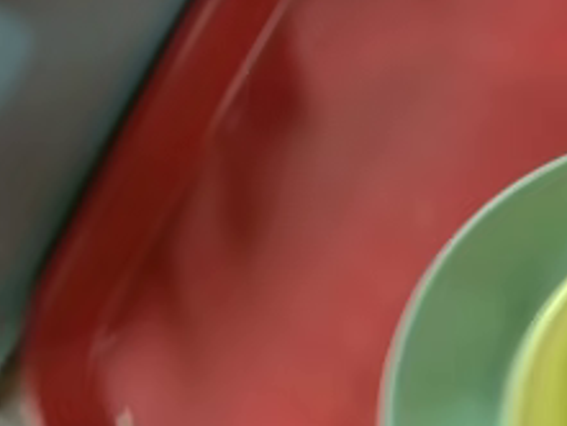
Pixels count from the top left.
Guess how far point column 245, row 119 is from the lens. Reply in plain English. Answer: The distance between the lens and point column 245, row 119 is 0.231 meters.
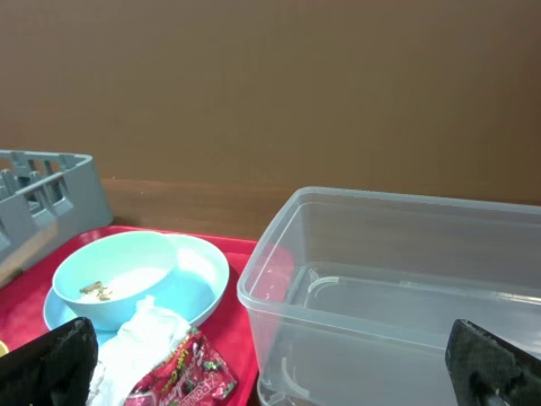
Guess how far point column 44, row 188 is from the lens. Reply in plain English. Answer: The distance between the lens and point column 44, row 188 is 0.441 meters.
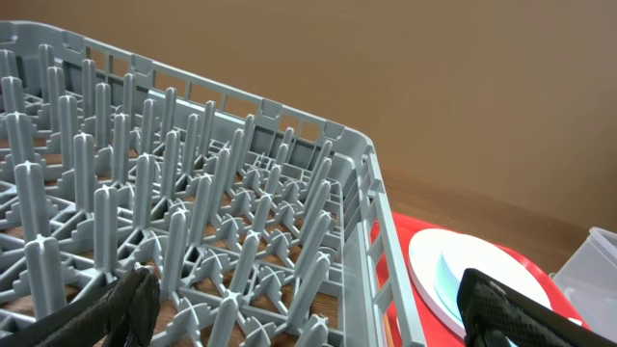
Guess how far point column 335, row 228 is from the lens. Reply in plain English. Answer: The distance between the lens and point column 335, row 228 is 0.387 meters.
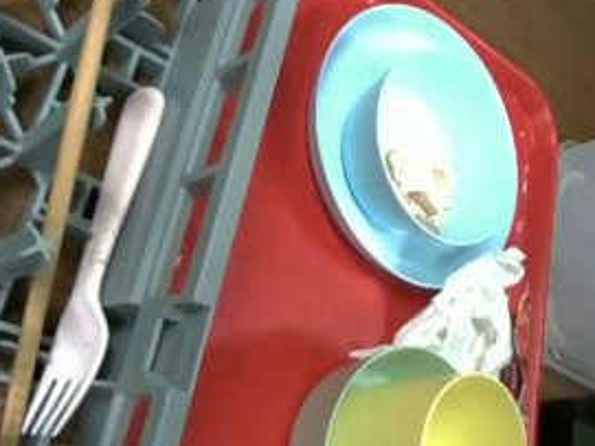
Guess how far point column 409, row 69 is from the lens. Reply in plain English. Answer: The distance between the lens and point column 409, row 69 is 0.425 meters.
